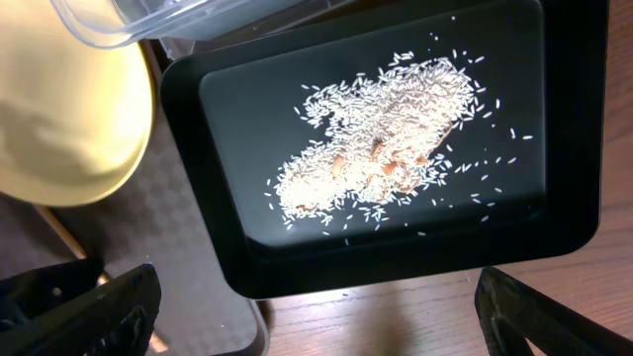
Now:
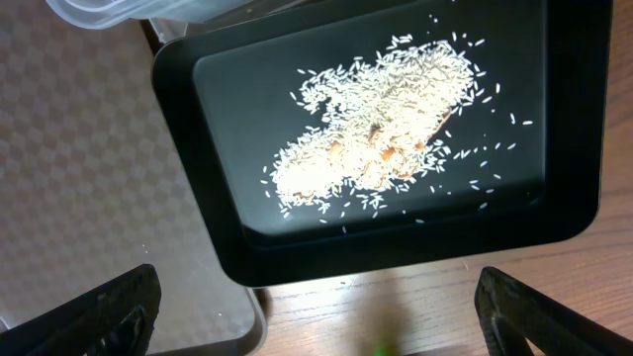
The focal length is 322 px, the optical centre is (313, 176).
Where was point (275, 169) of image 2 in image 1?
[279, 182]
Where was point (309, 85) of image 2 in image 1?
[312, 100]
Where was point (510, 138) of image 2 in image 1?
[511, 153]
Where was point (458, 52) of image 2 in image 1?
[458, 69]
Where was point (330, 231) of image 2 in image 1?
[333, 243]
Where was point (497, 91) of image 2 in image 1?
[497, 106]
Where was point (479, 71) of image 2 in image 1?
[479, 87]
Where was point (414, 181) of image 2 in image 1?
[416, 194]
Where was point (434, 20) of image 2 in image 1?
[435, 38]
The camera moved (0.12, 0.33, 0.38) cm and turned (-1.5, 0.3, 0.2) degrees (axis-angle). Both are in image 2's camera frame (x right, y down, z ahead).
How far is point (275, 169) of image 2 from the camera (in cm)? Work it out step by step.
Match in image 1: (279, 182)
Lens distortion: small
Corrected for the turn = (279, 182) rotated by (1.5, -0.3, -0.2) degrees = (277, 174)
Shift in y = 174 - 169 = 5 px, too small to triangulate
Depth by eye: about 25.9 cm
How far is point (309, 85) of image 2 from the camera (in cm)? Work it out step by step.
Match in image 1: (312, 100)
Lens distortion: small
Corrected for the turn = (312, 100) rotated by (1.5, -0.3, -0.2) degrees = (310, 91)
Shift in y = 91 - 85 = 6 px, too small to triangulate
Depth by eye: about 23.4 cm
